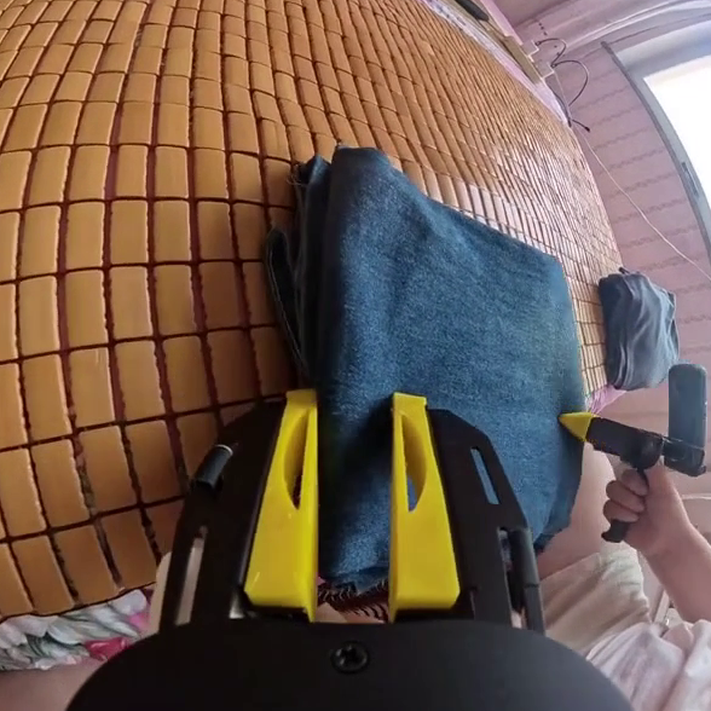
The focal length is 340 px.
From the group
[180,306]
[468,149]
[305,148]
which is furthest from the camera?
[468,149]

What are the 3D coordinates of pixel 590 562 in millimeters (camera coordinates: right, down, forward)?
(362, 308, 381)

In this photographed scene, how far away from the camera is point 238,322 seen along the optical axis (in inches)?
9.40

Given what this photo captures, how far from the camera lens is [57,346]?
0.541 ft

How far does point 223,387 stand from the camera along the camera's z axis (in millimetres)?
223

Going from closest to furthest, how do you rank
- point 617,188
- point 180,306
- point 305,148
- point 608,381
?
point 180,306, point 305,148, point 608,381, point 617,188

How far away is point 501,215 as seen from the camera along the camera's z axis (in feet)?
1.701

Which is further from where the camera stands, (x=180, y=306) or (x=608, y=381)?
(x=608, y=381)

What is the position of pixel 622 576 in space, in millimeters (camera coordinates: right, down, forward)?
(412, 327, 349)

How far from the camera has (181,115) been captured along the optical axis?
234 mm

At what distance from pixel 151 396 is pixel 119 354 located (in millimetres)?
34

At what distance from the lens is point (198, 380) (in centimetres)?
21.6

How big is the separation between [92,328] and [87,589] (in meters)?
0.166

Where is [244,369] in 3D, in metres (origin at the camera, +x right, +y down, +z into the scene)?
(-0.079, 0.009, 0.235)

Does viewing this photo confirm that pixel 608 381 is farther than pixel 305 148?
Yes

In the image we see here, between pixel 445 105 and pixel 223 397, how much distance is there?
0.614 meters

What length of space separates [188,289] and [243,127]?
0.563ft

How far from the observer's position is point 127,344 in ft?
0.632

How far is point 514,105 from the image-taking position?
2.556 feet

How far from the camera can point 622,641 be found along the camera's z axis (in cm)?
23.5

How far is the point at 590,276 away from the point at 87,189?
3.469 ft

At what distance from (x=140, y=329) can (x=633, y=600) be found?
683 mm
